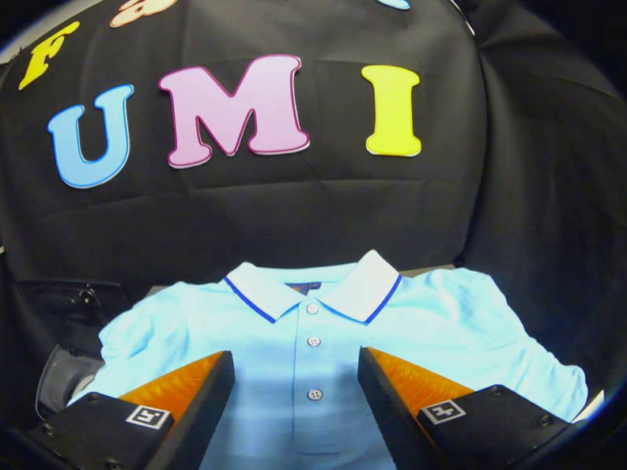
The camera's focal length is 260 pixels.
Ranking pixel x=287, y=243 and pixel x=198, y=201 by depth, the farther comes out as pixel x=287, y=243.
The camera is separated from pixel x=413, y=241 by 100.8 centimetres.
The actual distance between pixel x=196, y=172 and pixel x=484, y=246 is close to 119.0 centimetres.
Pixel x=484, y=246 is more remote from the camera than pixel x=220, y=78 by 35.3 centimetres.
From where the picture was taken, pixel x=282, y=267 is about 97.5 centimetres away.
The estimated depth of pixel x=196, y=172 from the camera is 73.4 centimetres.
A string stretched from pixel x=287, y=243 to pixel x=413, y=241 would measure 52.2 centimetres.
